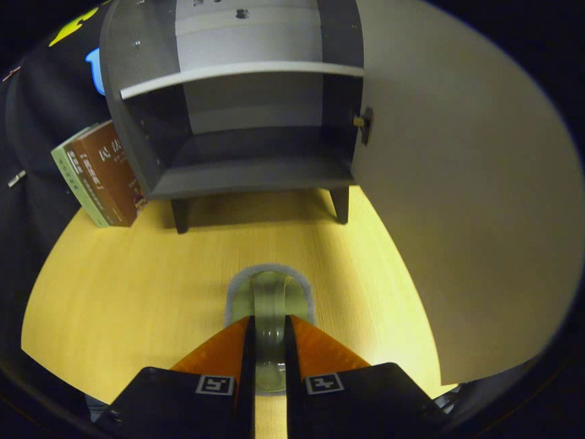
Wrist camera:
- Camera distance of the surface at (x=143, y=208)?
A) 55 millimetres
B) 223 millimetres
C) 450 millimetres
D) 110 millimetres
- C
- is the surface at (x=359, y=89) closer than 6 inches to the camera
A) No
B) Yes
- A
